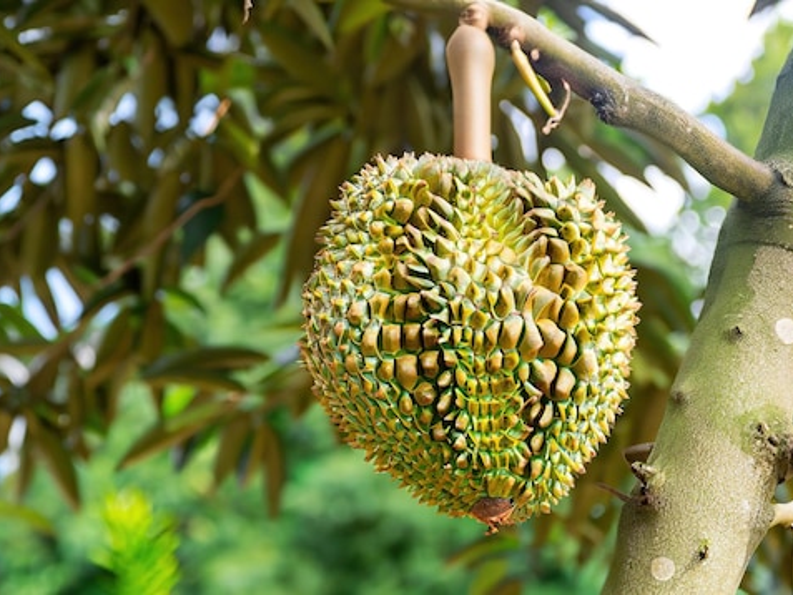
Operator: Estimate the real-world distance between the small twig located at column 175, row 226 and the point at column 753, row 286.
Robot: 63.4 cm
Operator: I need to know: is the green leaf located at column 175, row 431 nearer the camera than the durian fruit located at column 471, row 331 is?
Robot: No
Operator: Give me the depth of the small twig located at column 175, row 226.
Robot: 145.7 cm
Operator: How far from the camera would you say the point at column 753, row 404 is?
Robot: 95.2 cm
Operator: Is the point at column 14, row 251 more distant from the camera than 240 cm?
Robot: No
